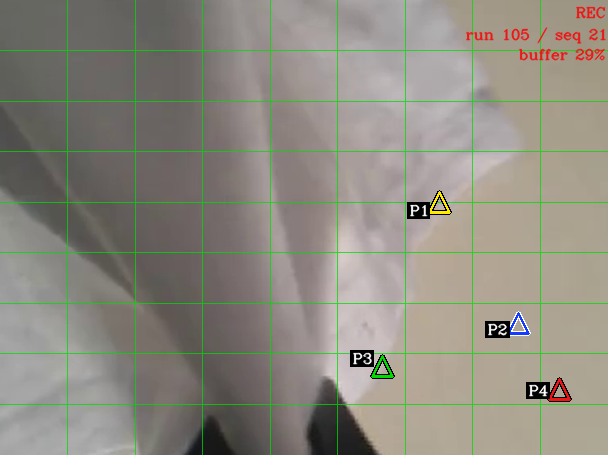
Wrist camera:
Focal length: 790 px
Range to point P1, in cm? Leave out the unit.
29.1
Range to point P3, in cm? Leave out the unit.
28.3
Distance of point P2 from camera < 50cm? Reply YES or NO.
YES
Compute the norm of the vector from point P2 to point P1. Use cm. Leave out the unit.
5.5
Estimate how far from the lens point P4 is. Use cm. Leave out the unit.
30.6
